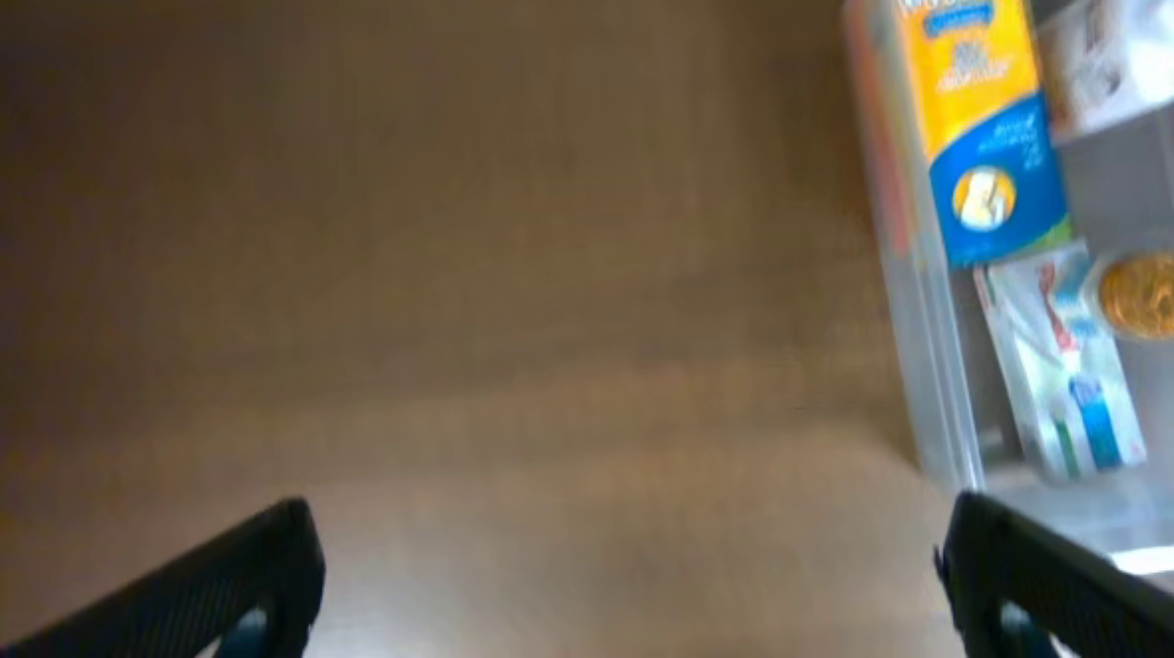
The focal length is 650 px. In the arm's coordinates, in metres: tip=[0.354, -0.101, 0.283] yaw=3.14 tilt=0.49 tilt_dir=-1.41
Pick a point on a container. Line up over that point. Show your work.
Container: at (1161, 187)
Going straight down, the gripper lands at: (676, 371)
Error right in the picture ≈ 0.275 m
Error up in the picture ≈ 0.108 m
Picture right, in the arm's axes = (cos(yaw), sin(yaw)) = (cos(3.14), sin(3.14)) = (-1.000, 0.002)
Picture up, in the arm's axes = (-sin(yaw), cos(yaw)) = (-0.002, -1.000)
Move = error right * picture right + error up * picture up = 0.275 * (-1.000, 0.002) + 0.108 * (-0.002, -1.000) = (-0.275, -0.107) m
New position = tip + move = (0.354, -0.101) + (-0.275, -0.107) = (0.079, -0.208) m
Distance to move = sqrt((-0.275)^2 + (-0.107)^2) = 0.295 m
Lined up before the move (within 0.02 m)? 0.295 >= 0.02, so no
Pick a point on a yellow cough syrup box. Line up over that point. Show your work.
Yellow cough syrup box: at (962, 14)
Going straight down, the gripper lands at: (676, 371)
Error right in the picture ≈ 0.131 m
Error up in the picture ≈ 0.170 m
Picture right, in the arm's axes = (cos(yaw), sin(yaw)) = (cos(3.14), sin(3.14)) = (-1.000, 0.002)
Picture up, in the arm's axes = (-sin(yaw), cos(yaw)) = (-0.002, -1.000)
Move = error right * picture right + error up * picture up = 0.131 * (-1.000, 0.002) + 0.170 * (-0.002, -1.000) = (-0.131, -0.170) m
New position = tip + move = (0.354, -0.101) + (-0.131, -0.170) = (0.223, -0.271) m
Distance to move = sqrt((-0.131)^2 + (-0.170)^2) = 0.215 m
Lined up before the move (within 0.02 m)? 0.215 >= 0.02, so no
